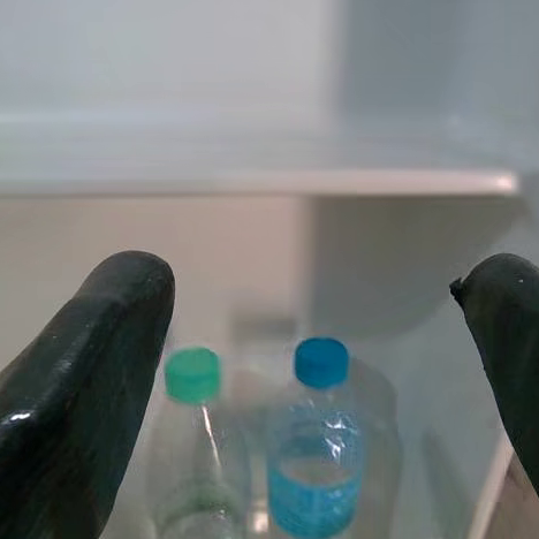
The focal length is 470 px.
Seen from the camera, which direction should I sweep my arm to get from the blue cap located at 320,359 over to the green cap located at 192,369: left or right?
left
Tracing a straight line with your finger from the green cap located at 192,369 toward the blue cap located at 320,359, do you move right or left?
right
